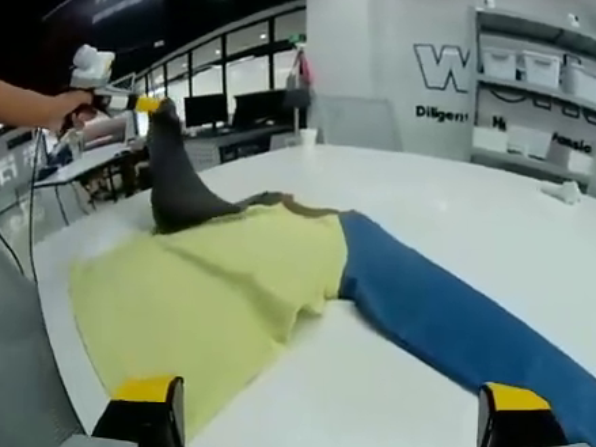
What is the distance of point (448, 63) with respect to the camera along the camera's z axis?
2.08 meters

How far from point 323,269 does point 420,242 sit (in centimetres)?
15.3

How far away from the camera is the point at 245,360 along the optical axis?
0.20 metres

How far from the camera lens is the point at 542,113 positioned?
1.68 m

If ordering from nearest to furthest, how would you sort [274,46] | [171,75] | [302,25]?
[302,25]
[274,46]
[171,75]

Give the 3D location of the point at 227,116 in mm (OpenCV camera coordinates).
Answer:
(-840, -1268, 3160)

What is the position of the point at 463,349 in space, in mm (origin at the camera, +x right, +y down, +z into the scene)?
(135, 101, 190)

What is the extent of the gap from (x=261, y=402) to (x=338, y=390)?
0.183 feet

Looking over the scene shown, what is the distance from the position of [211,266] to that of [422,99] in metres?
2.66

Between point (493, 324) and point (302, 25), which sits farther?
point (302, 25)

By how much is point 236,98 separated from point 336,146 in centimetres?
320.9

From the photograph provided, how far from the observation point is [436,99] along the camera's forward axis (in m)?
2.27

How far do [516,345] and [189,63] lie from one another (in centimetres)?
597.6

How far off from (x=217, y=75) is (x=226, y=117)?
1.88m

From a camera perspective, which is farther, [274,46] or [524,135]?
[274,46]

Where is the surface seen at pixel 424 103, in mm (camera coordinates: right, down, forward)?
(1143, -1151, 2351)

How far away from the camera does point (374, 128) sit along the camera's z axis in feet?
4.59

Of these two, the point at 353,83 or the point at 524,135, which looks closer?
the point at 524,135

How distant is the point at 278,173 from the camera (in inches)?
31.10

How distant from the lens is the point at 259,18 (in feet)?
11.25

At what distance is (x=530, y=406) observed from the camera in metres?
0.06

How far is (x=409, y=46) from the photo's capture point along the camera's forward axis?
2221 mm

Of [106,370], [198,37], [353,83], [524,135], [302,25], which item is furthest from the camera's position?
[198,37]
